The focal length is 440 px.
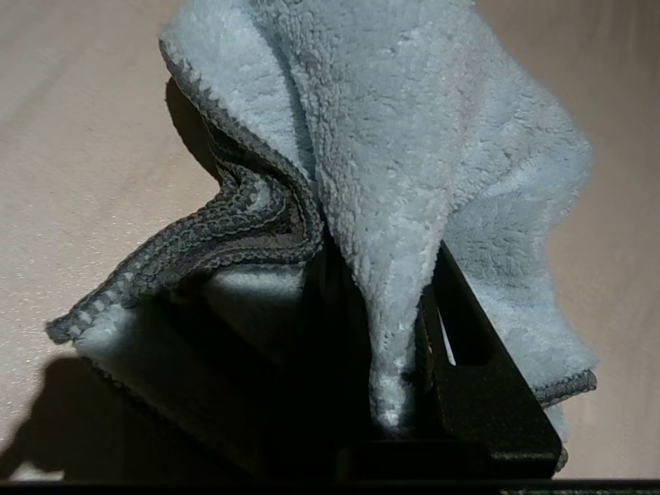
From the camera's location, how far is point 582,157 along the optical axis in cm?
13.8

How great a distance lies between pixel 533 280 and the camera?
0.132 m

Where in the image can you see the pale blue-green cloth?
[401,137]

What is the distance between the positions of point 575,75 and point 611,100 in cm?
1.9

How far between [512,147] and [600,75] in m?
0.093

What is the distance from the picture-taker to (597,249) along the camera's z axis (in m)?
0.159

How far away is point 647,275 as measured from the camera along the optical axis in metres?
0.162

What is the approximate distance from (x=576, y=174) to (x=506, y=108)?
3.2 centimetres

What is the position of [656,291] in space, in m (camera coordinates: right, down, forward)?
(0.123, 0.016, 0.160)

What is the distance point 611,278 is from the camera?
0.514 ft

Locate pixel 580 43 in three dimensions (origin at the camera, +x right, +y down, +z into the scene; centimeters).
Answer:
(11.0, -9.0, 18.9)

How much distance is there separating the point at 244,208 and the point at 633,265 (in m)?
0.144

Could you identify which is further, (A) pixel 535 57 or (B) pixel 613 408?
(A) pixel 535 57

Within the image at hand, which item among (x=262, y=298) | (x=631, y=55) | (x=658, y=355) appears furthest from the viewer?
(x=631, y=55)

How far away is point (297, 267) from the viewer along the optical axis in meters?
0.120

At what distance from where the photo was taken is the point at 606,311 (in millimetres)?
152

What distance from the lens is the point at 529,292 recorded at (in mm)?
133
